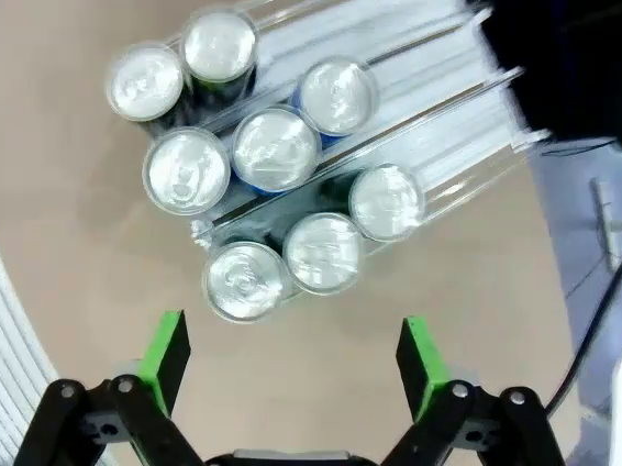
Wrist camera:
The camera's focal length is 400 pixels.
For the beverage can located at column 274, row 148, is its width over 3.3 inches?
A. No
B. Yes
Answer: A
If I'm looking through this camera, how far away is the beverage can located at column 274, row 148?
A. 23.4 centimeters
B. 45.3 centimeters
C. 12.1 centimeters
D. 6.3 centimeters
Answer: A
